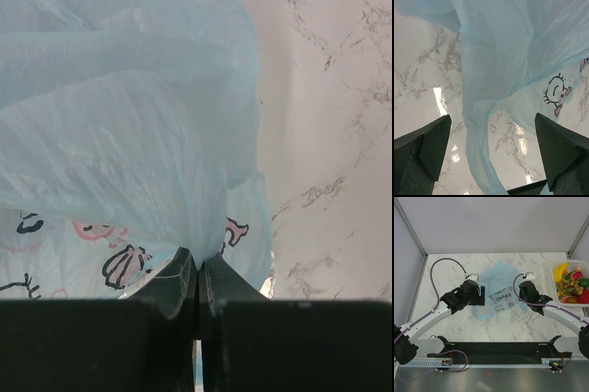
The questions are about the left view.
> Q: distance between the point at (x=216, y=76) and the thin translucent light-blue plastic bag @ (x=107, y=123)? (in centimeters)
roughly 9.0 centimeters
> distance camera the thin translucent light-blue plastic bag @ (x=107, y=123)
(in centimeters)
23.1 centimeters or so.
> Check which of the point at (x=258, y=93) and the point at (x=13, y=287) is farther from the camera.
That would be the point at (x=258, y=93).
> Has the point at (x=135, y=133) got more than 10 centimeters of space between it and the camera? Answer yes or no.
Yes.
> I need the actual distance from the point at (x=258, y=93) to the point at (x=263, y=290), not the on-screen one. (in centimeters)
It's about 16.1 centimeters.
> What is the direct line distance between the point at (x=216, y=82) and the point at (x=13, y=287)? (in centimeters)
Somewhere around 21.1 centimeters.
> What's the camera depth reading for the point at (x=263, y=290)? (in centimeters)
Maybe 25.3 centimeters.
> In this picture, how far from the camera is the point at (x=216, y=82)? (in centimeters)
Roughly 24.4 centimeters.
